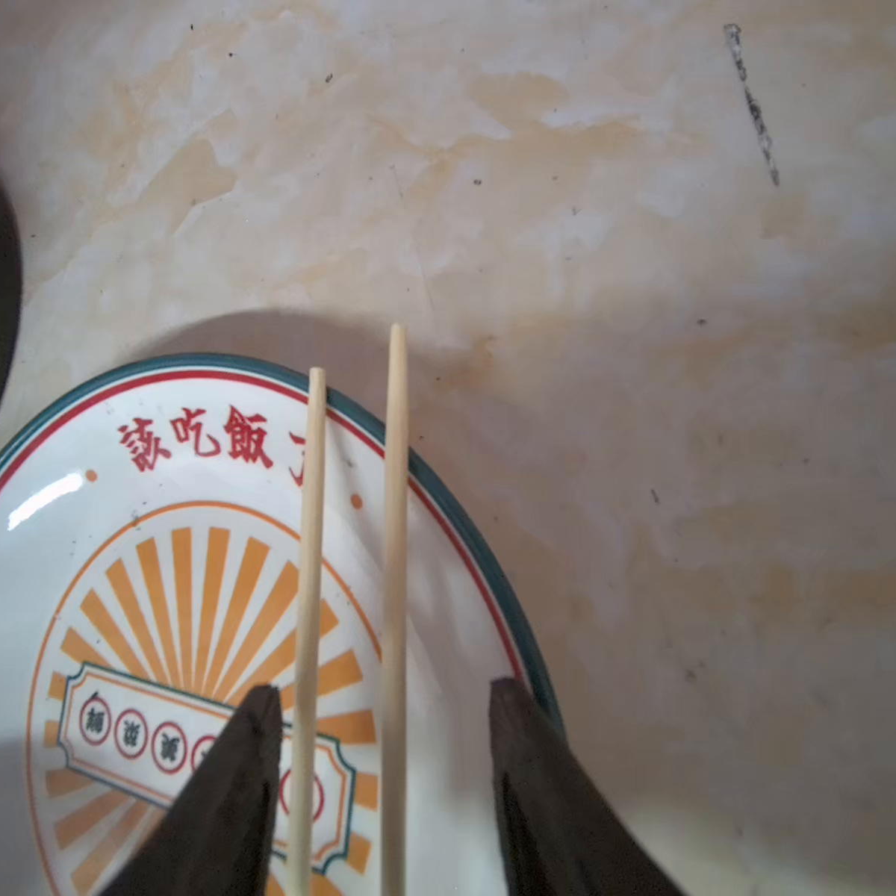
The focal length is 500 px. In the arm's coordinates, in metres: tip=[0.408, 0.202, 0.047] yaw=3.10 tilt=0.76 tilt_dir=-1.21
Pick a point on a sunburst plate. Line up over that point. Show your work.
Sunburst plate: at (154, 496)
Spot straight below the gripper: (416, 698)
Offset right in the image ~ -0.084 m
Offset up in the image ~ 0.046 m
Image right, in the arm's axes = (cos(yaw), sin(yaw)) = (cos(3.10), sin(3.10)) = (-0.999, 0.042)
Image up, in the arm's axes = (-sin(yaw), cos(yaw)) = (-0.042, -0.999)
Move = offset right * image right + offset up * image up = -0.084 * (-0.999, 0.042) + 0.046 * (-0.042, -0.999) = (0.082, -0.049) m
New position = tip + move = (0.408, 0.202) + (0.082, -0.049) = (0.490, 0.153) m
Length of the move = sqrt(0.082**2 + (-0.049)**2) = 0.096 m
Lined up already (within 0.02 m)? 0.096 >= 0.02, so no
